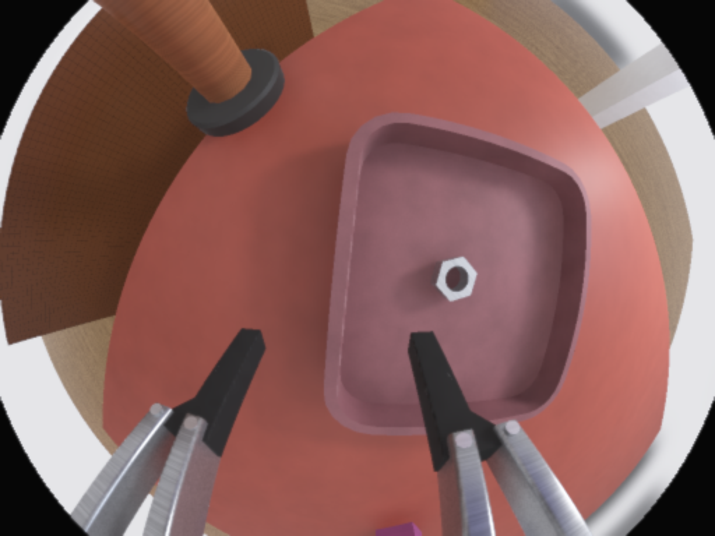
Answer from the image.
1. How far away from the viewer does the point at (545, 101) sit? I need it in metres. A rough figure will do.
Approximately 0.15 metres.
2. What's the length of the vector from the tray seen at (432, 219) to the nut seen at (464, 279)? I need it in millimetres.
Approximately 46 millimetres.
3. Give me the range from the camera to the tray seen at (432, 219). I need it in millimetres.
Approximately 152 millimetres.
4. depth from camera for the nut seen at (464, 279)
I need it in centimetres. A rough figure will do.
Approximately 15 centimetres.
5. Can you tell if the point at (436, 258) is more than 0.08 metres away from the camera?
Yes.
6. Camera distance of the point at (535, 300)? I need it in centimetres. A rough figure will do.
Approximately 15 centimetres.
